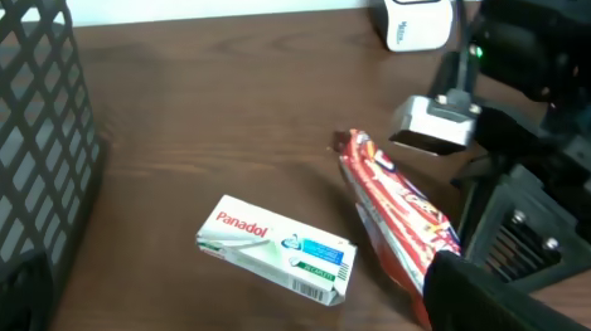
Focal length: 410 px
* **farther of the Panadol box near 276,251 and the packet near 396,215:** Panadol box
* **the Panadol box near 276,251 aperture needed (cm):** 5.4
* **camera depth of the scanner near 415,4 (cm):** 55.0
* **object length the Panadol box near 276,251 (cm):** 12.9
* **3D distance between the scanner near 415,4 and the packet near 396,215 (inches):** 15.3
